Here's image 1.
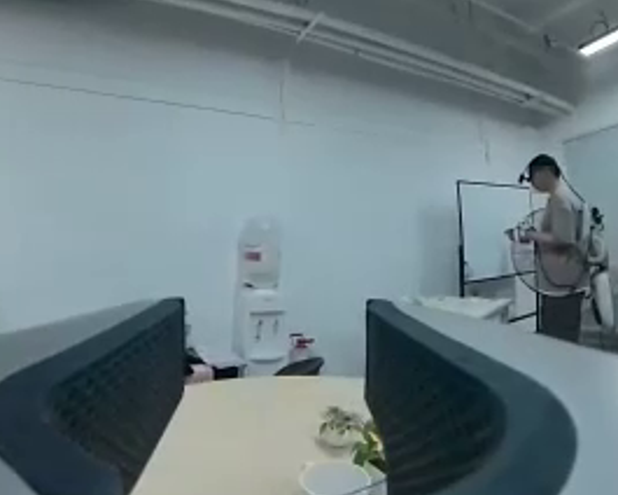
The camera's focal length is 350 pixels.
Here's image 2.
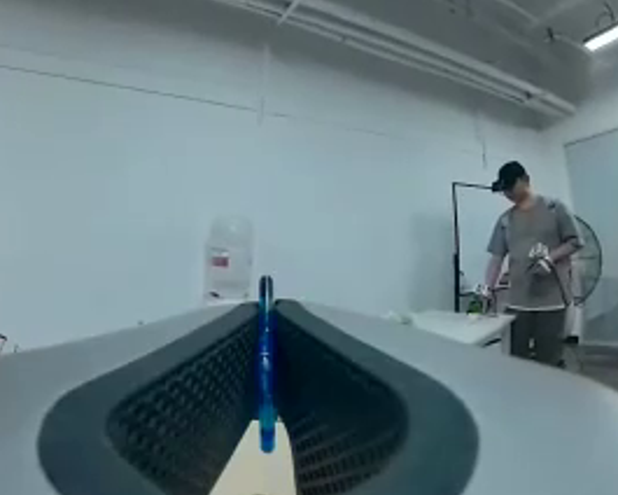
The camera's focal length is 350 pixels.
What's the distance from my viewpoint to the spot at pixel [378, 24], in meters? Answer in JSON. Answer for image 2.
{"answer_m": 2.14}
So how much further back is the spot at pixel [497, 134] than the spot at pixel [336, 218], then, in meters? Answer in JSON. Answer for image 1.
{"answer_m": 0.98}
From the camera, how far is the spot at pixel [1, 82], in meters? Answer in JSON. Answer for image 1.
{"answer_m": 1.75}
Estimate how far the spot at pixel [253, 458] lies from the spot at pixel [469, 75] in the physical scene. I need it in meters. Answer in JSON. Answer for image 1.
{"answer_m": 3.54}
